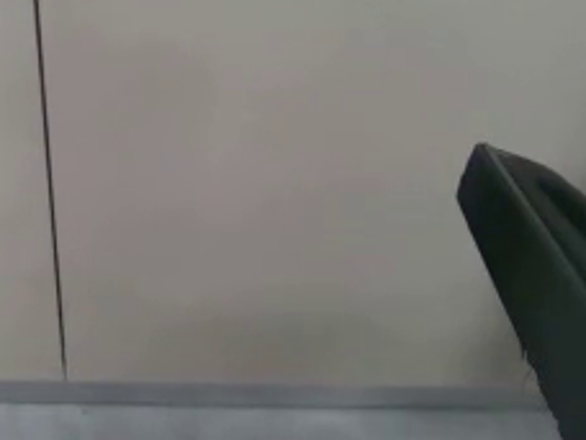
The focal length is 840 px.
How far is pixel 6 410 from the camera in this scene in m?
0.82

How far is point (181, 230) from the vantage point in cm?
62.4

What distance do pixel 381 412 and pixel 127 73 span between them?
0.51m

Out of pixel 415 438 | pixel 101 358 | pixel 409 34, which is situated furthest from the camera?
pixel 415 438

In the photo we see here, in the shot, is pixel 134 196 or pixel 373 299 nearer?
pixel 134 196

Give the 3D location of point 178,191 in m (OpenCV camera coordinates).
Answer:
(-0.083, -0.020, 0.598)

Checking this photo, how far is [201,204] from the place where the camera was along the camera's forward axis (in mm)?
609

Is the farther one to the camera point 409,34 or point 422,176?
point 422,176

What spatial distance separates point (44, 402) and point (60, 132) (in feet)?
1.29

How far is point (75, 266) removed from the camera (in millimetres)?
635

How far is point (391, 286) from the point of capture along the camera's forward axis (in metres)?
0.70

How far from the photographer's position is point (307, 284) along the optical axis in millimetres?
683

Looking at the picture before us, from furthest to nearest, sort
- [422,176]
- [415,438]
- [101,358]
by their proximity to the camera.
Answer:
[415,438]
[101,358]
[422,176]

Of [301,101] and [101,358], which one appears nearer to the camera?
[301,101]

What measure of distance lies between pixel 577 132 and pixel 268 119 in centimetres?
20.4

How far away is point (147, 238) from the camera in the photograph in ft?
2.05

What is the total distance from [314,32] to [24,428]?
51.5 centimetres

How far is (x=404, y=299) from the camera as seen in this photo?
71.0 cm

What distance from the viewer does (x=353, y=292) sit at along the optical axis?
0.69 m

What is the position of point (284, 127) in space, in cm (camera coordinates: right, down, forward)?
(-0.9, -6.1, 57.2)

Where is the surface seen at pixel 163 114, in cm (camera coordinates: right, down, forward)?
(-8.6, -6.9, 55.0)

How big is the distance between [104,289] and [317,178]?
0.19 m

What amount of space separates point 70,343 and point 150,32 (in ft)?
1.02
